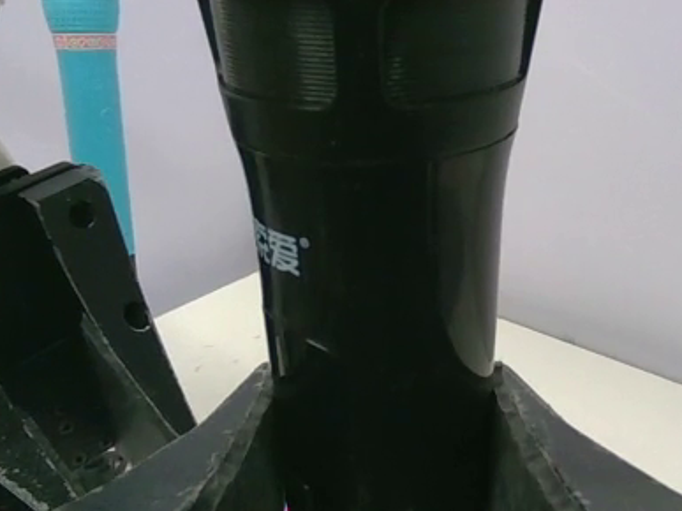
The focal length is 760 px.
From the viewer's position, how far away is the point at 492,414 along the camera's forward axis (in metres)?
0.12

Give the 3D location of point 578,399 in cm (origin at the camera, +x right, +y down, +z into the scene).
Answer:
(19.4, 11.7, 60.3)

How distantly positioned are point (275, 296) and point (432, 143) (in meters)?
0.03

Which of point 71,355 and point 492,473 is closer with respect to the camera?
point 492,473

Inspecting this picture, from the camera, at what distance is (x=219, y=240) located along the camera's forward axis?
0.95m

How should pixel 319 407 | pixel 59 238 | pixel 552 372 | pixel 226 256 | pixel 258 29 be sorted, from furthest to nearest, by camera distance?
pixel 226 256, pixel 552 372, pixel 59 238, pixel 319 407, pixel 258 29

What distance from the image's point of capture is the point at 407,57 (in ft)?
0.27

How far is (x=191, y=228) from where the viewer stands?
919mm

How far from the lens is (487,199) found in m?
0.10

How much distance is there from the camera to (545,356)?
667mm

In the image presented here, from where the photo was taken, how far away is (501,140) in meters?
0.10

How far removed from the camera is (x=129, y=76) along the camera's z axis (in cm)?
83.2

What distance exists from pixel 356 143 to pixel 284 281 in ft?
0.08

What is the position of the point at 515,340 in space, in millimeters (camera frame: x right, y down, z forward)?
(164, 80, 699)

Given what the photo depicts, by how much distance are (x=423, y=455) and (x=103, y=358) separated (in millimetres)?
137

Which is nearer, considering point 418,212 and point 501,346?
point 418,212

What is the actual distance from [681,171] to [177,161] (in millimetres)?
551

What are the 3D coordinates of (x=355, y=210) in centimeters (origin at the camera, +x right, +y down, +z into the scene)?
(0.2, -0.5, 9.4)

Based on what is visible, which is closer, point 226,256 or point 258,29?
point 258,29

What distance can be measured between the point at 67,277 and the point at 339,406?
13.4cm

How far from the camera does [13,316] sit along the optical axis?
22.1 cm

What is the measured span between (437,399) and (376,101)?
0.05m

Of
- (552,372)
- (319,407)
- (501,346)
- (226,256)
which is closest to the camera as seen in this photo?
(319,407)
